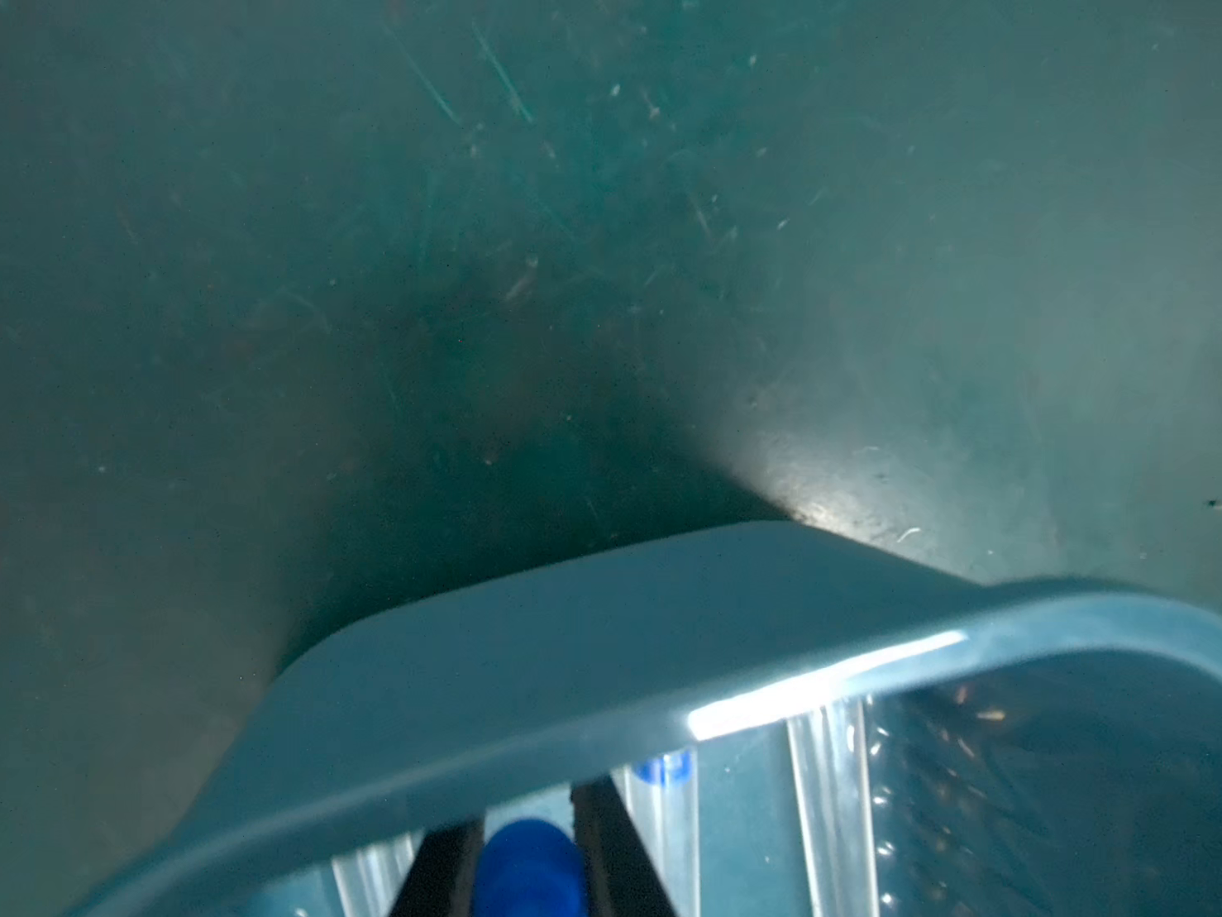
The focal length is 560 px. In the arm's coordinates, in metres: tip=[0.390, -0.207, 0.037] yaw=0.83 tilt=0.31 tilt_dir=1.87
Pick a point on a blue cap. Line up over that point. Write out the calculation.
Blue cap: pixel (530, 886)
Going straight down, the gripper lands at: (531, 792)
Error right in the picture ≈ -0.003 m
Error up in the picture ≈ 0.004 m
Picture right, in the arm's axes = (cos(yaw), sin(yaw)) = (cos(0.83), sin(0.83)) = (0.675, 0.738)
Picture up, in the arm's axes = (-sin(yaw), cos(yaw)) = (-0.738, 0.675)
Move = error right × picture right + error up × picture up = -0.003 × (0.675, 0.738) + 0.004 × (-0.738, 0.675) = (-0.005, 0.000) m
New position = tip + move = (0.390, -0.207) + (-0.005, 0.000) = (0.385, -0.207) m
Length of the move = √((-0.005)² + 0.000²) = 0.005 m
Already lined up (within 0.02 m)? 0.005 < 0.02, so yes
